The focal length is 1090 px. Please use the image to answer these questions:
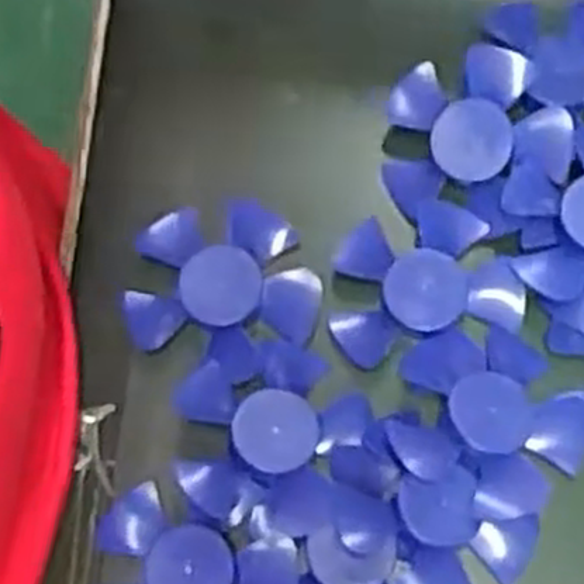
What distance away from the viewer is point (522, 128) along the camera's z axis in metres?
0.414

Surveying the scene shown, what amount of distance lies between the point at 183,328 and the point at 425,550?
0.122m

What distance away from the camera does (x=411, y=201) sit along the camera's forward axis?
423mm

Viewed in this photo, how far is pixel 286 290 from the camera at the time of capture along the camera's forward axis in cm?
41.2

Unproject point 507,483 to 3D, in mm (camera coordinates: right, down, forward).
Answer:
(74, 66, 371)

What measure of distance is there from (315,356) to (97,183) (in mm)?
112

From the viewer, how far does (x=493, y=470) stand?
14.66 inches

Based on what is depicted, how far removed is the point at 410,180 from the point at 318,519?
13.8 cm

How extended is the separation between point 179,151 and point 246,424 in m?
0.124

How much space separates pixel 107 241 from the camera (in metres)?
0.427

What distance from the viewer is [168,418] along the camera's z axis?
1.324 feet

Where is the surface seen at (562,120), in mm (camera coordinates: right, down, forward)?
(102, -65, 411)

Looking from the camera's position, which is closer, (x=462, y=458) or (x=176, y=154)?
(x=462, y=458)

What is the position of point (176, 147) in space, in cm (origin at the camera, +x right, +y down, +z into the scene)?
(-4.6, -5.8, 44.6)

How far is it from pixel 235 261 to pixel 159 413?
64 mm

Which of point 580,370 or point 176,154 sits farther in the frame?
point 176,154

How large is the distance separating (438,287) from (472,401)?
0.155ft

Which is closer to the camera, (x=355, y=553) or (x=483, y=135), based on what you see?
(x=355, y=553)

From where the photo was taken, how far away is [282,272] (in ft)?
1.355

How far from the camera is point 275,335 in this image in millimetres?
408

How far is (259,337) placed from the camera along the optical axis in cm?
40.8
